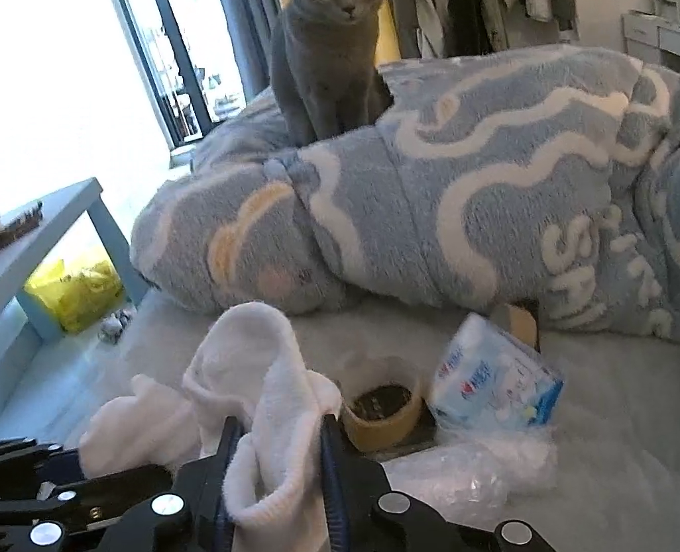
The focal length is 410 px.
Measured from the camera, the spot at pixel (573, 391) is 8.9 in away.
Comparing the spot at pixel (48, 413) with the spot at pixel (337, 75), the nearer to the camera is the spot at pixel (337, 75).
The distance from the spot at pixel (177, 66) to the spot at pixel (15, 349) is 68.9 in.
The additional distance from the camera to the spot at pixel (177, 66), beyond the spot at pixel (529, 167), is 67.4 in.
